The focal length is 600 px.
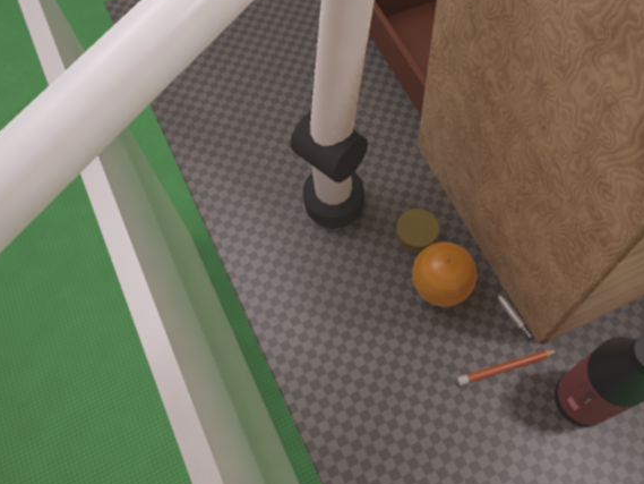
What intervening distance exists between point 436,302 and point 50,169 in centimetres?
41.8

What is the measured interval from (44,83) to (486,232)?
160.8 cm

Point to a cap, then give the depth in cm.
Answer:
[417,230], 68.9 cm

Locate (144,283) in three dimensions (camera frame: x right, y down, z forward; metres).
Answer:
(-0.151, 0.035, 0.529)

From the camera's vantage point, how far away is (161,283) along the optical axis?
0.617m

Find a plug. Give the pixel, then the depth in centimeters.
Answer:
[513, 314], 64.7 centimeters

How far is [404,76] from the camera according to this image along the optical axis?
76.6cm

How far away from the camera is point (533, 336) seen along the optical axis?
643 millimetres

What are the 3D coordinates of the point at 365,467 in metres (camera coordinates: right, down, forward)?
(0.043, 0.222, 0.600)

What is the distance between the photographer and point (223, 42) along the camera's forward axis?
859mm

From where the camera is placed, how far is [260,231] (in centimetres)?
72.2

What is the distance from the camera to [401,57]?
0.751 meters

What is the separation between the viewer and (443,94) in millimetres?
620

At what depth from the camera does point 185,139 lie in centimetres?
78.8
